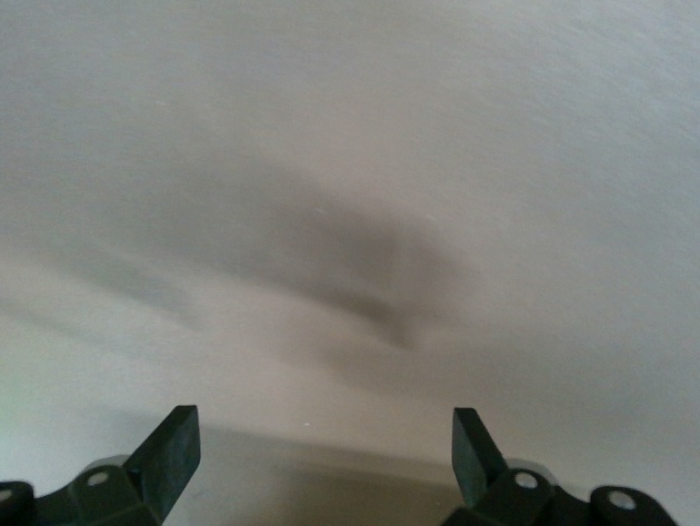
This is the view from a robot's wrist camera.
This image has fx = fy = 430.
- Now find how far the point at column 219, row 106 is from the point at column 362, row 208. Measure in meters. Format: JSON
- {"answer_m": 0.059}
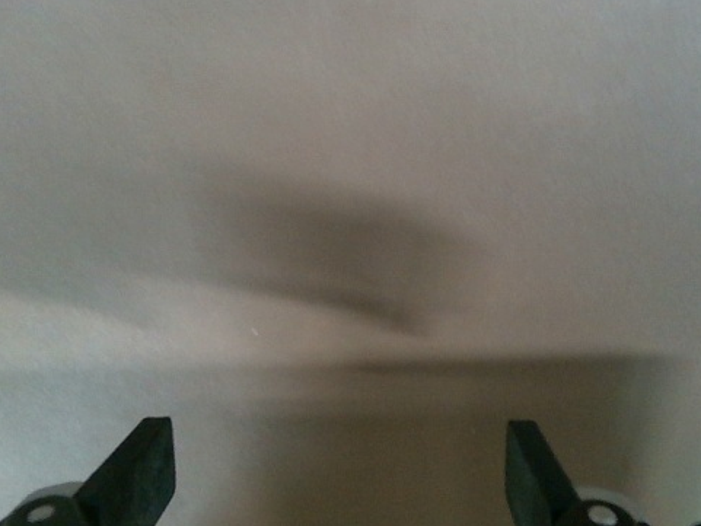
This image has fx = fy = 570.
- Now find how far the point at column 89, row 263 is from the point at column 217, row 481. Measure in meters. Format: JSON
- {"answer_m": 0.124}
